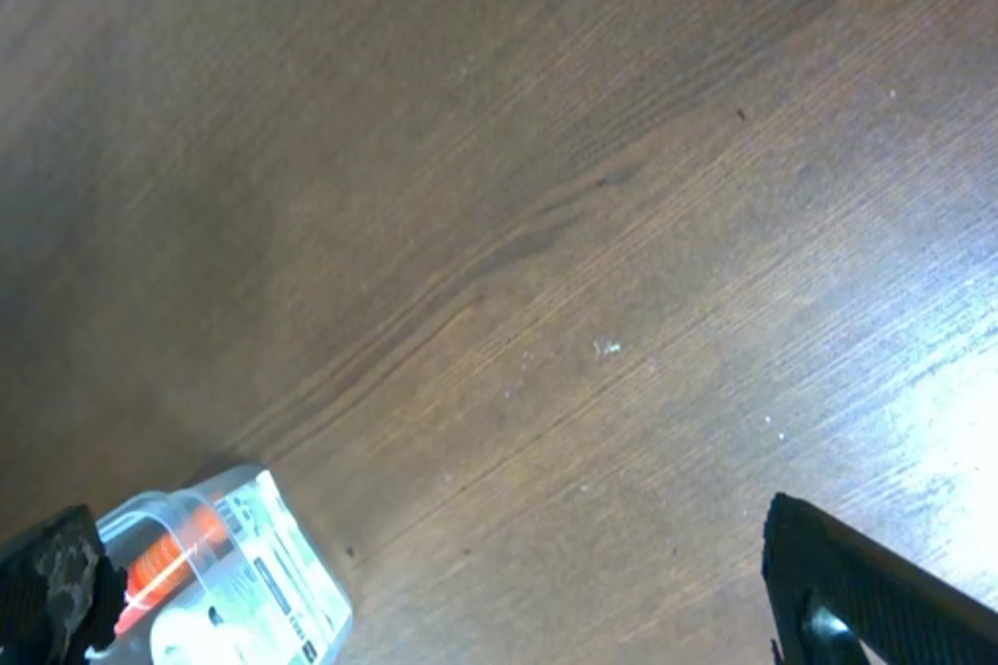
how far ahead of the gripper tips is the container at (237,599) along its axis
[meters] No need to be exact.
0.13 meters more.
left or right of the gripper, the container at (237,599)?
It's left for the container at (237,599).
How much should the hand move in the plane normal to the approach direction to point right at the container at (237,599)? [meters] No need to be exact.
The gripper should go 0.08 meters left and 0.17 meters down.
